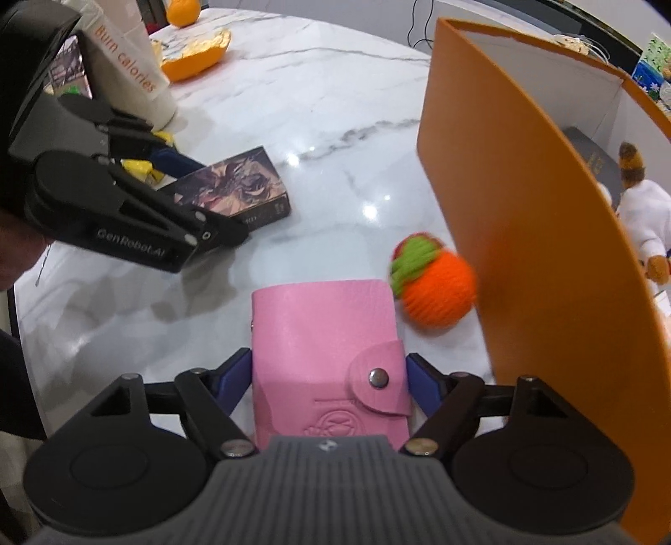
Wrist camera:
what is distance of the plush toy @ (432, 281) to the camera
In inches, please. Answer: approx. 5.6 inches
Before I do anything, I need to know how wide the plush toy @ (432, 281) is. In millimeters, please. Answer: approx. 48 millimeters
